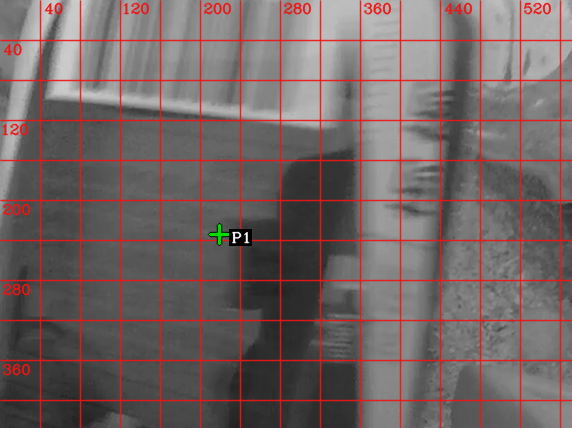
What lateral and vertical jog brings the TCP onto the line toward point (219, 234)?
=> 0.000 m right and 0.040 m up, roughly.
